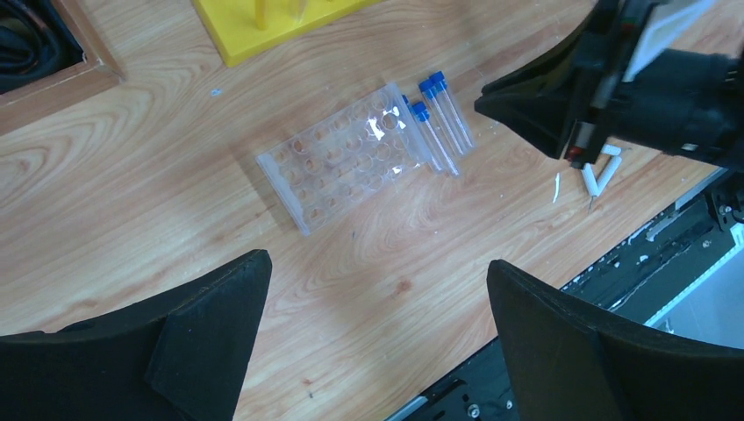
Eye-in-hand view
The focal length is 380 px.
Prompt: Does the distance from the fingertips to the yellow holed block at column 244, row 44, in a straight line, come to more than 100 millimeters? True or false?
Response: True

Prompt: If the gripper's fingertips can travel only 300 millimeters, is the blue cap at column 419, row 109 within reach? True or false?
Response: True

